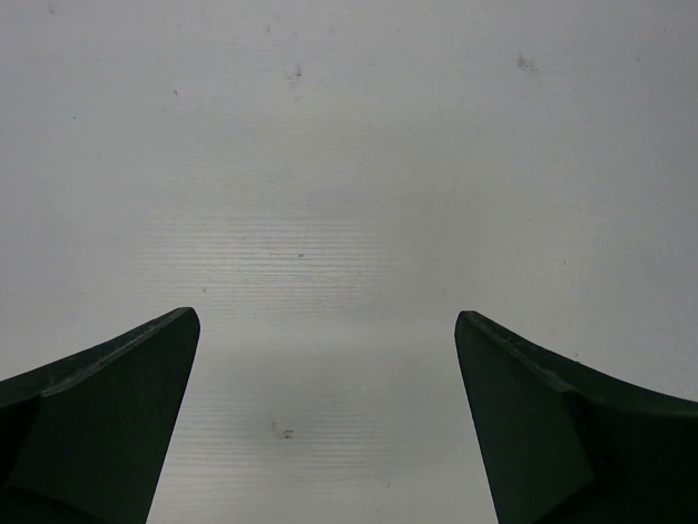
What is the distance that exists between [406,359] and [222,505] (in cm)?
16.4

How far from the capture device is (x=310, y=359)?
31.4cm

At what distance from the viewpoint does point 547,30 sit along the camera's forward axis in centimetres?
37.5

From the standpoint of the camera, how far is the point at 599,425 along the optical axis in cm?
6.7

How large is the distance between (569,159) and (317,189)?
0.21 meters

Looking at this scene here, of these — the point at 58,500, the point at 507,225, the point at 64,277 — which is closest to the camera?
the point at 58,500

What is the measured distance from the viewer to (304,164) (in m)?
0.33

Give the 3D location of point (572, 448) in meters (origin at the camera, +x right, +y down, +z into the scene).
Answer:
(0.039, 0.032, 0.075)

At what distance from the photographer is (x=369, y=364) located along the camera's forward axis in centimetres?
31.9

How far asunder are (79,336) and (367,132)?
0.846 feet

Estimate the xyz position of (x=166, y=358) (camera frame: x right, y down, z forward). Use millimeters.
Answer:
(-52, 28, 123)

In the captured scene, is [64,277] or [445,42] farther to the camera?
[445,42]

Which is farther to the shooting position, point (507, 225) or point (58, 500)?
point (507, 225)

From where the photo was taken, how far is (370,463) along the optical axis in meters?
0.31

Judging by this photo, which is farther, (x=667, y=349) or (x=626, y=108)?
(x=626, y=108)

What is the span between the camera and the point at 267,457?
302mm

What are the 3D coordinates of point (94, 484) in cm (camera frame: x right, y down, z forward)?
(-5.3, 4.6, 8.7)

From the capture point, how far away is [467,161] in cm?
35.0

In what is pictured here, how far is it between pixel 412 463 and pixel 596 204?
255mm

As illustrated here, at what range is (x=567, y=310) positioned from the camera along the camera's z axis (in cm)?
34.4

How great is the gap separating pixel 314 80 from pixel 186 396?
256 mm

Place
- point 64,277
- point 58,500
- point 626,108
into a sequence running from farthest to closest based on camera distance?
point 626,108 > point 64,277 > point 58,500

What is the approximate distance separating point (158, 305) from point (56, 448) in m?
0.24
